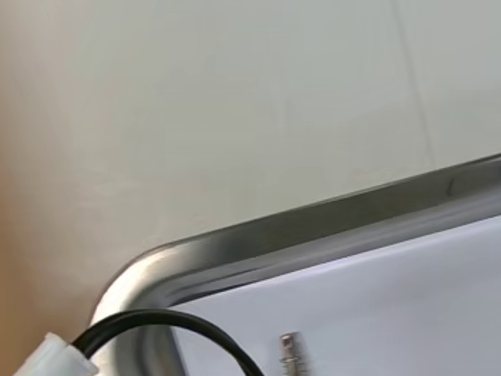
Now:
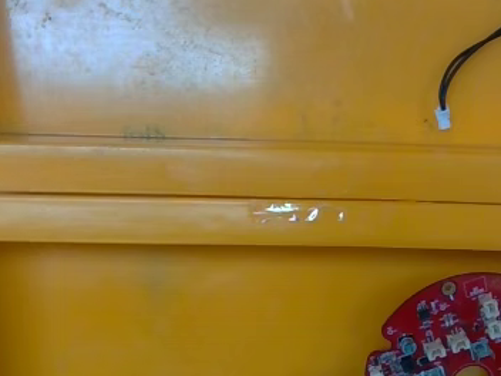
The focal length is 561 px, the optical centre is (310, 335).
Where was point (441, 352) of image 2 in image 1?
out of view
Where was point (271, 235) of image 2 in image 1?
out of view
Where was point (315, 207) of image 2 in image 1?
out of view
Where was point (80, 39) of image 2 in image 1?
out of view
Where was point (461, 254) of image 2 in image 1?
out of view
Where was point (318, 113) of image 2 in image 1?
out of view
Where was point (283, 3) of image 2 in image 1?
out of view
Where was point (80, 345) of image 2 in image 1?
out of view
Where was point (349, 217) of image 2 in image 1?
out of view
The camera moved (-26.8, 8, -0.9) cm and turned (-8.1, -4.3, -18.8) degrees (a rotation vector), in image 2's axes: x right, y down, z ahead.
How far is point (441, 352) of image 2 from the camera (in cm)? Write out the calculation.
Same point in image 1: out of view, so can't triangulate
Estimated depth ≈ 25.1 cm
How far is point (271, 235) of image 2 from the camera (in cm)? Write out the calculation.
Same point in image 1: out of view, so can't triangulate
Estimated depth ≈ 18.4 cm
